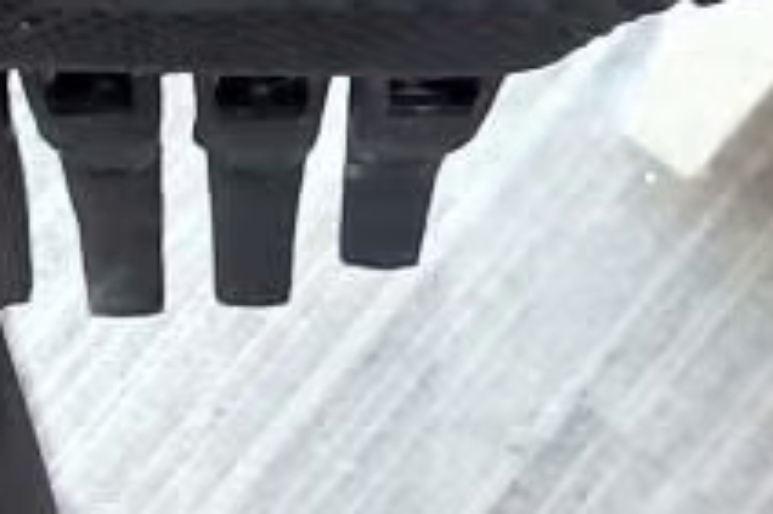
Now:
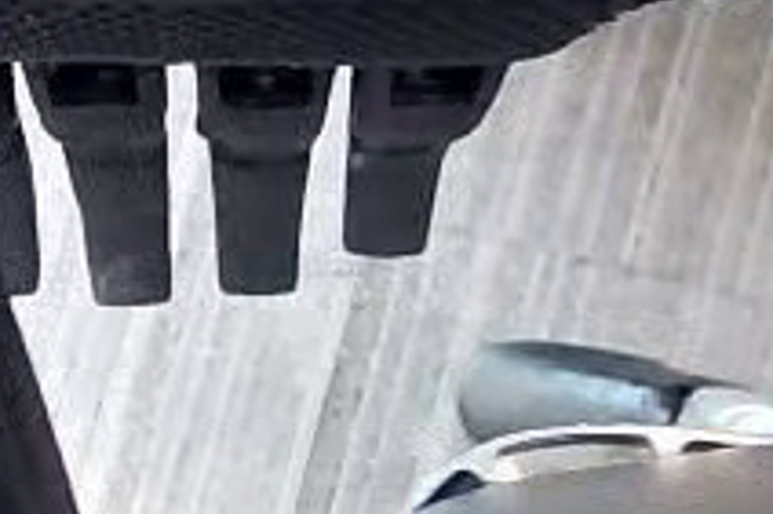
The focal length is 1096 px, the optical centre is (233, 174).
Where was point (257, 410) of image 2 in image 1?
out of view
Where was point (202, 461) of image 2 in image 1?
out of view
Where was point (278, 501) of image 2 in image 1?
out of view
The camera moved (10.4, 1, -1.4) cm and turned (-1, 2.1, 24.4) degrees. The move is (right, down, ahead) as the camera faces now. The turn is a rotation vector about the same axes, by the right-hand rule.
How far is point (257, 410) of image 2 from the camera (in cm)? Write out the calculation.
Same point in image 1: out of view, so can't triangulate
Estimated depth ≈ 54.9 cm
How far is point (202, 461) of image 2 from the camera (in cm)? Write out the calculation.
Same point in image 1: out of view, so can't triangulate
Estimated depth ≈ 54.9 cm
